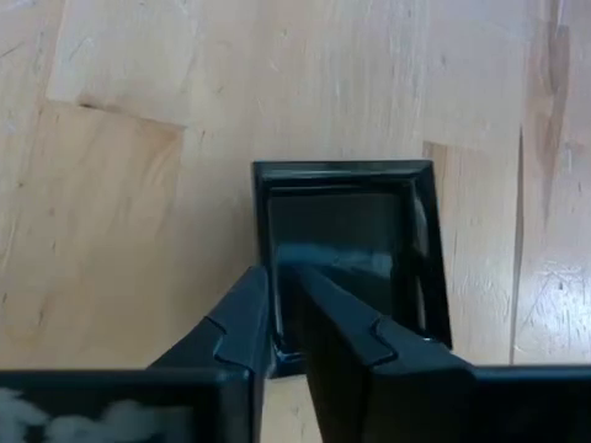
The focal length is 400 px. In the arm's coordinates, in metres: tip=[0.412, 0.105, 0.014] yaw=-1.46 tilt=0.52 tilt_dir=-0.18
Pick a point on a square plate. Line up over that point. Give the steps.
Square plate: pixel (352, 240)
Going straight down, the gripper lands at: (272, 284)
Error right in the image ~ 0.024 m
Error up in the image ~ 0.014 m
Image right, in the arm's axes = (cos(yaw), sin(yaw)) = (cos(-1.46), sin(-1.46)) = (0.111, -0.994)
Image up, in the arm's axes = (-sin(yaw), cos(yaw)) = (0.994, 0.111)
Move = error right * image right + error up * image up = 0.024 * (0.111, -0.994) + 0.014 * (0.994, 0.111) = (0.017, -0.022) m
New position = tip + move = (0.412, 0.105) + (0.017, -0.022) = (0.429, 0.083) m
Distance to move = sqrt(0.017**2 + (-0.022)**2) = 0.028 m
Lined up already (within 0.02 m)? 0.028 >= 0.02, so no
